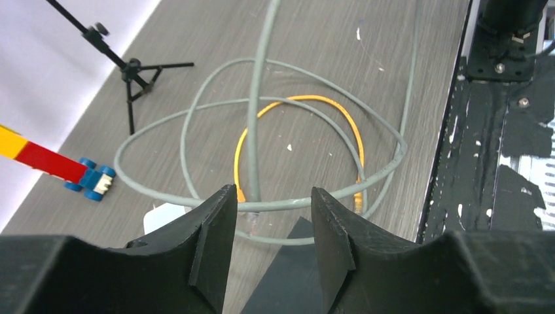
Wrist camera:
The range from the camera to point (41, 74) is 57 centimeters.
The real-world distance between point (408, 228) and point (332, 247) is approximately 28 centimeters.
In this image, the depth of point (408, 228) is roughly 33 centimeters.
Along the camera's viewing axis, point (82, 52) is 63 centimeters out.
